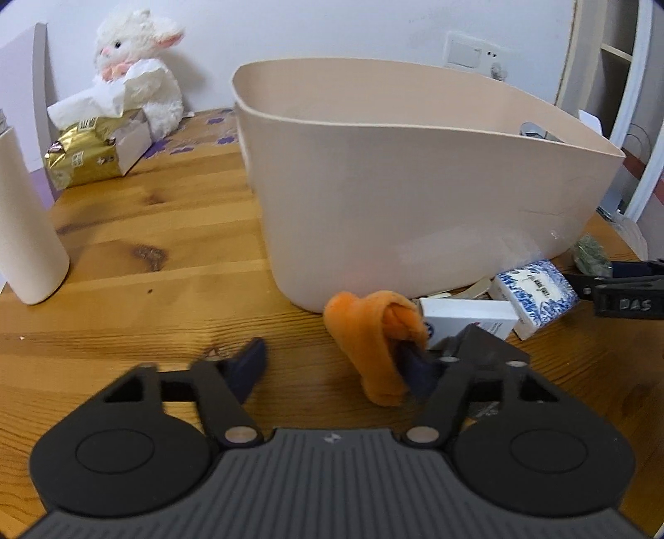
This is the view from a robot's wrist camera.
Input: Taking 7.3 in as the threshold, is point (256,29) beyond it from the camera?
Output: yes
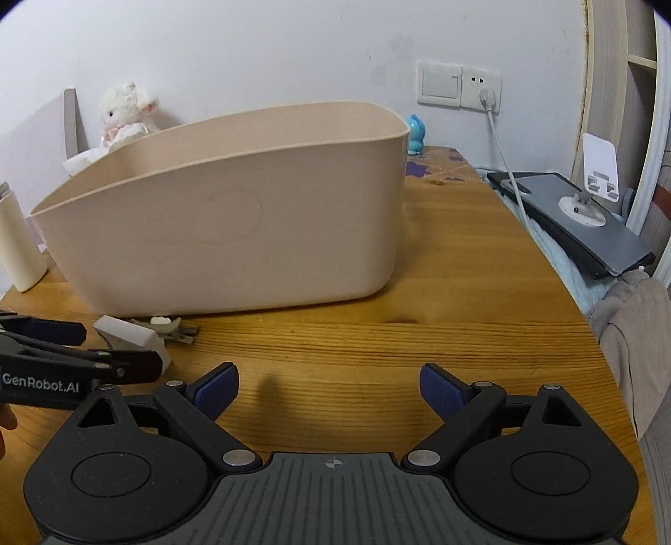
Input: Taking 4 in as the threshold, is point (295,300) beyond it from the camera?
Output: yes
